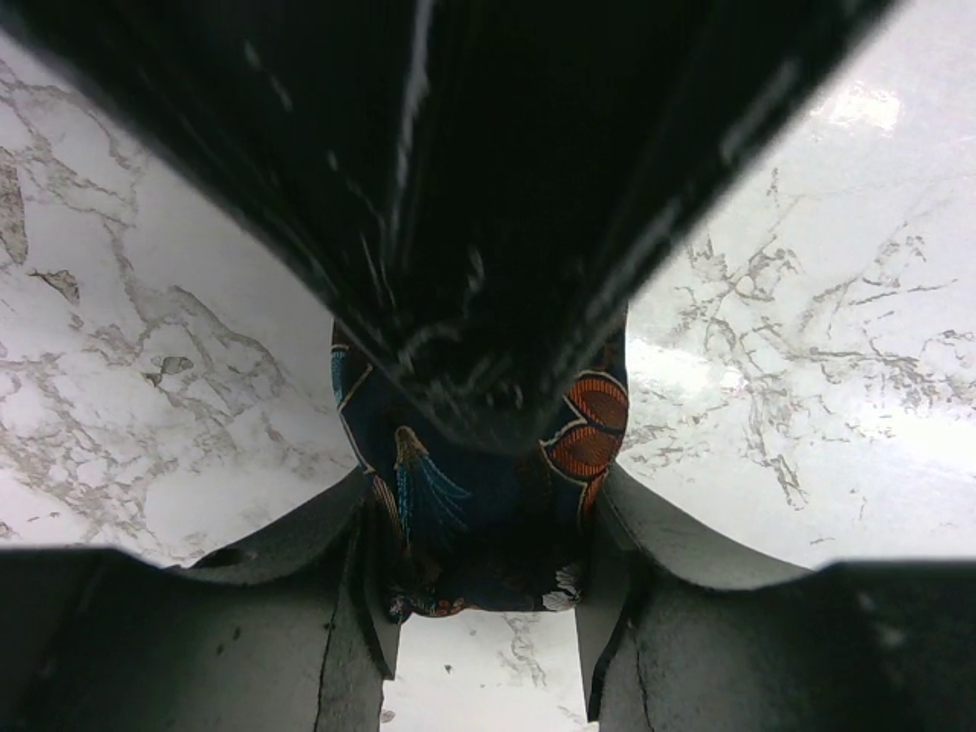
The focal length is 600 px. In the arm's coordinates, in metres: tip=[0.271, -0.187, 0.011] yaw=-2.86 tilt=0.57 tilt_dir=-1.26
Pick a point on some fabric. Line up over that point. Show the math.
Fabric: at (485, 532)
Spot straight below the gripper: (490, 442)
Gap right in the picture ≈ 0.000 m
Gap up in the picture ≈ 0.005 m (measured parallel to the ground, though from here the point appears below the landing spot)
Picture right, in the arm's axes = (cos(yaw), sin(yaw)) = (cos(-2.86), sin(-2.86)) = (-0.961, -0.278)
Picture up, in the arm's axes = (-sin(yaw), cos(yaw)) = (0.278, -0.961)
Move = gap right * picture right + gap up * picture up = 0.000 * (-0.961, -0.278) + 0.005 * (0.278, -0.961) = (0.001, -0.005) m
New position = tip + move = (0.271, -0.187) + (0.001, -0.005) = (0.272, -0.192) m
Distance to move = sqrt(0.001^2 + (-0.005)^2) = 0.005 m
Already lined up (within 0.02 m)? 0.005 < 0.02, so yes
